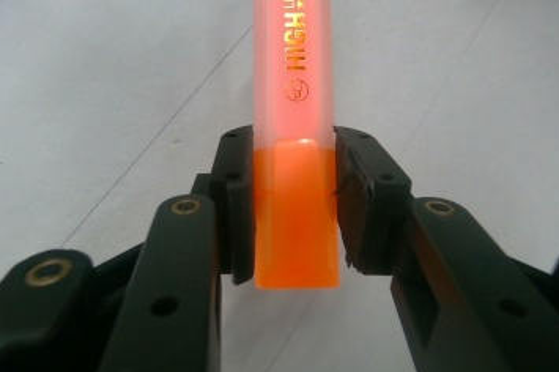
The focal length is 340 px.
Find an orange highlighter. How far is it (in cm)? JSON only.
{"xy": [295, 153], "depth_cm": 8.7}
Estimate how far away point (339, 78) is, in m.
0.157
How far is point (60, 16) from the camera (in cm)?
15.5
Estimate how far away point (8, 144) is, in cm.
13.9
